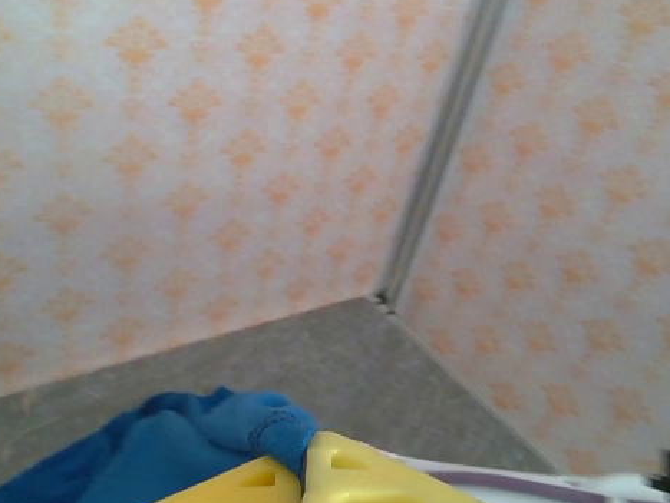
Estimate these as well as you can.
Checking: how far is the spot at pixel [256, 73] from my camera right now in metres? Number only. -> 0.646
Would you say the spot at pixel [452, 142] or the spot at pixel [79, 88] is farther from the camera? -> spot at pixel [452, 142]
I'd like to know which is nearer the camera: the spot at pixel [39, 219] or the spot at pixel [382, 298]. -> spot at pixel [39, 219]
